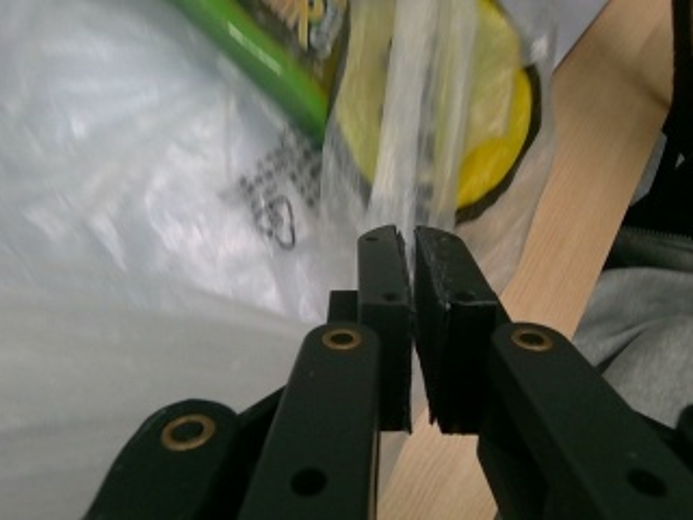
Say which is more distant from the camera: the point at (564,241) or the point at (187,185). the point at (564,241)
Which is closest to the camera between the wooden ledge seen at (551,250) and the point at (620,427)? the point at (620,427)
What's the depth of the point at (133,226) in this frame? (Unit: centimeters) roughly 13.6 cm
